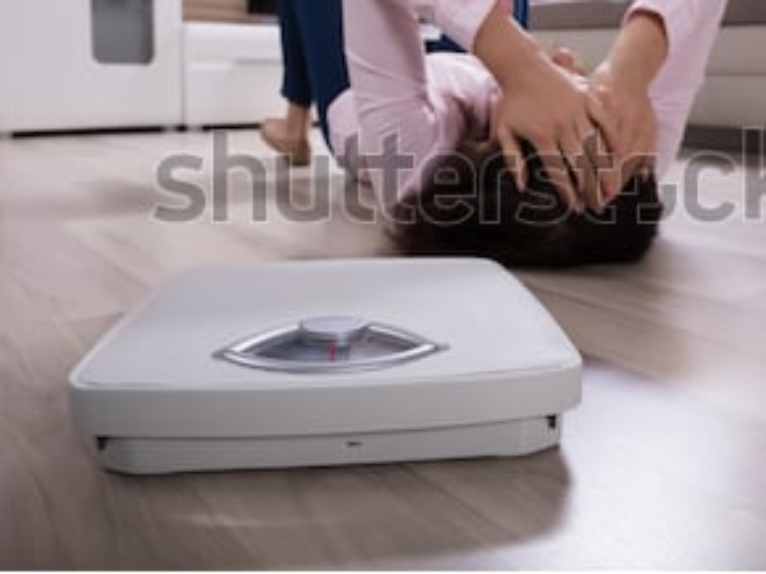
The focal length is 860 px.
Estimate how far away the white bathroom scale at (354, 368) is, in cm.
47.3
